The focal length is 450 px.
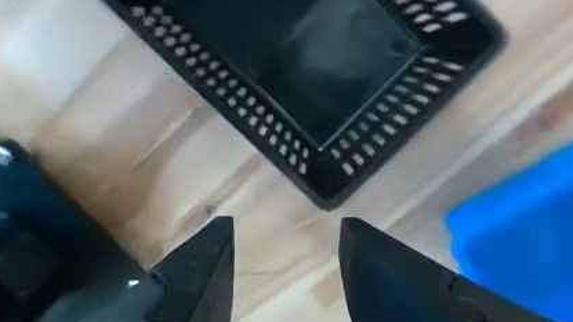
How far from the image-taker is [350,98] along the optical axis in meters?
0.260

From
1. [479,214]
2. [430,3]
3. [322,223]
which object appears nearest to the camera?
[430,3]

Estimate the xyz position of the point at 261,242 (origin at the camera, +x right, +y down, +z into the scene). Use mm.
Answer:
(-16, 51, 281)

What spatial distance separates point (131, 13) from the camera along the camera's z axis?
197 millimetres

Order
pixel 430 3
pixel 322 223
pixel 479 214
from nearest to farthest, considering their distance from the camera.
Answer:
pixel 430 3
pixel 479 214
pixel 322 223

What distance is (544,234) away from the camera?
0.903ft

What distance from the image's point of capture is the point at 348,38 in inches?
9.95

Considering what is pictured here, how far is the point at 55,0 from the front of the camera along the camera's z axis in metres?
0.248

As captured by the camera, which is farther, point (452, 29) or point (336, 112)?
point (336, 112)

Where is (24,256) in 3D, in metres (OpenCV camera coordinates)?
(-0.134, 0.049, 0.218)

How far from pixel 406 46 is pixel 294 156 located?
0.090 metres

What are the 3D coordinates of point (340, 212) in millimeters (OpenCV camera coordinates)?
(32, 31, 277)

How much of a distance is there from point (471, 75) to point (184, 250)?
170mm

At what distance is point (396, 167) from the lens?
0.271 metres

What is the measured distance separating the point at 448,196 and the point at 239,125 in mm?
144

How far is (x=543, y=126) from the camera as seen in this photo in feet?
0.877

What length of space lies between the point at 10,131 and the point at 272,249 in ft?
0.586

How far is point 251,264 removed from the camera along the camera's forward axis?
0.284 metres

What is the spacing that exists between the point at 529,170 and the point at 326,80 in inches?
5.06

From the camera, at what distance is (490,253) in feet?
0.910

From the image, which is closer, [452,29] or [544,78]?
[452,29]

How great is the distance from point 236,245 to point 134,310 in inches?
8.76
